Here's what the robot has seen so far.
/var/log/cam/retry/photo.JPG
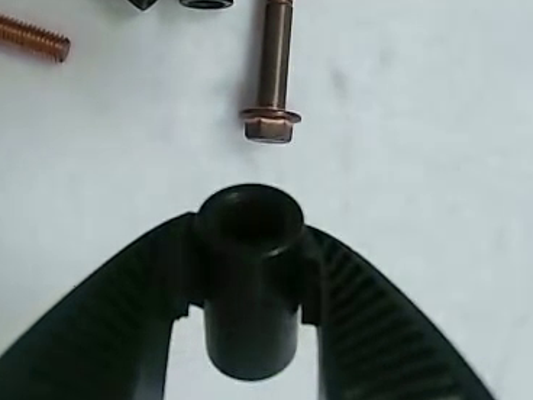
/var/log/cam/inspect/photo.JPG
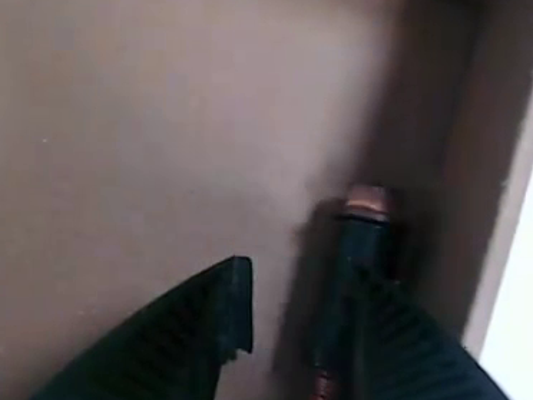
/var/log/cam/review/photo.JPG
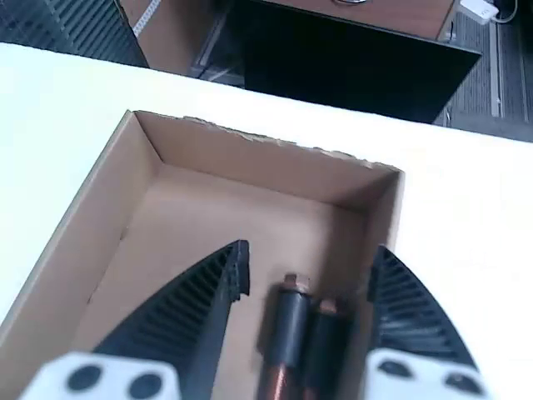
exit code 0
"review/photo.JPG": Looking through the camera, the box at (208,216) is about nine inches away.
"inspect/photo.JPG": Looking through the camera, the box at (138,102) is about seven inches away.
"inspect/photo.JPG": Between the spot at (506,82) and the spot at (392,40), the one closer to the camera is the spot at (506,82).
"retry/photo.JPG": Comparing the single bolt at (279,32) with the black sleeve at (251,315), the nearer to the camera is the black sleeve.
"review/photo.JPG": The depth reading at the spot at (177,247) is nine inches.
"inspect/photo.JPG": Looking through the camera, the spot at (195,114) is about seven inches away.
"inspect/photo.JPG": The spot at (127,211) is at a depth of six inches.
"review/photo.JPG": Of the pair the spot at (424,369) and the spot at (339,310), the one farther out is the spot at (339,310).
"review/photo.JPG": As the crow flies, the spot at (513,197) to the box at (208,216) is seven inches.
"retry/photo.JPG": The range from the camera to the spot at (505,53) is nine inches.
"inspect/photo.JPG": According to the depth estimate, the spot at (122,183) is seven inches from the camera.
